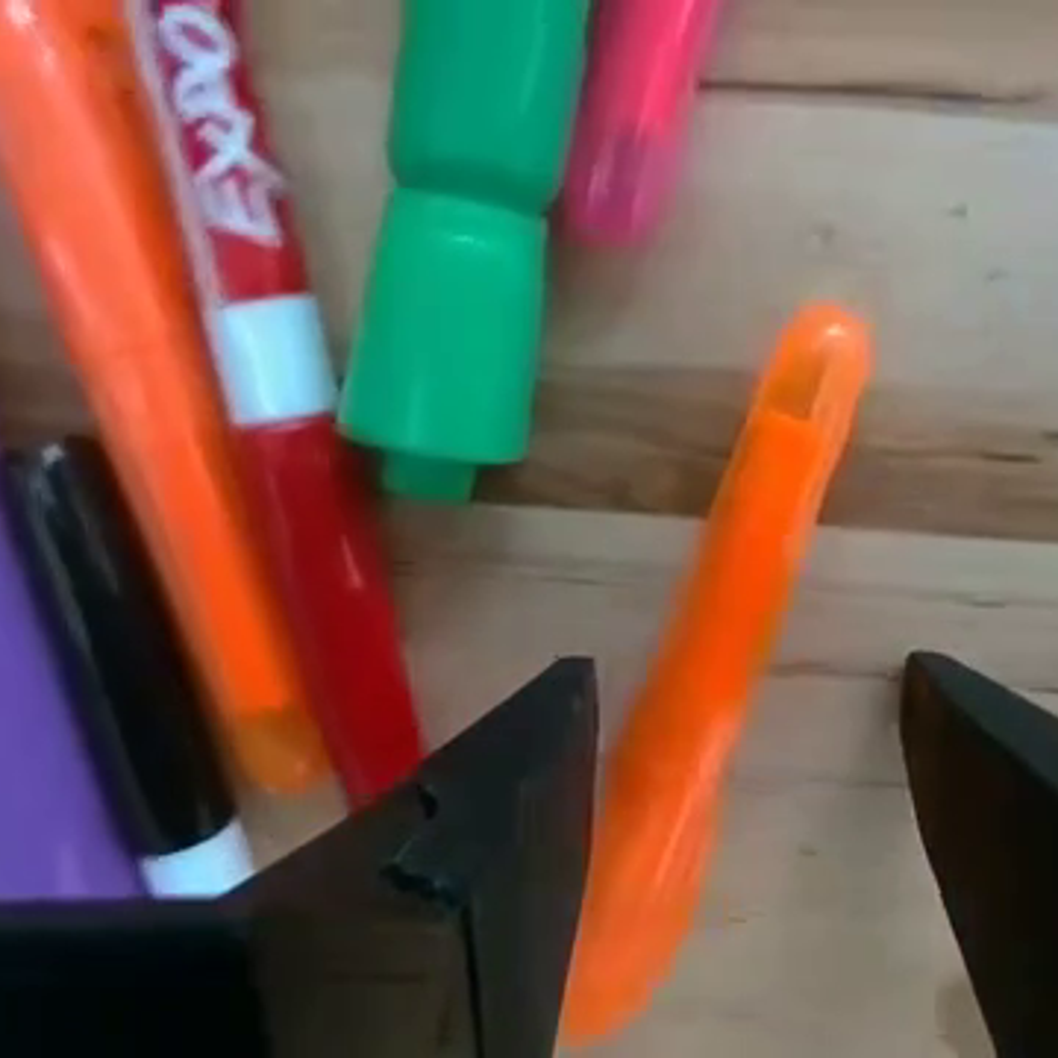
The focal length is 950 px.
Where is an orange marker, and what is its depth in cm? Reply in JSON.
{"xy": [656, 833], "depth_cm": 10.7}
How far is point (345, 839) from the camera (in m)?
0.065
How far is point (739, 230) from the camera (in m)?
0.099
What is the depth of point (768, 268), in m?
0.100
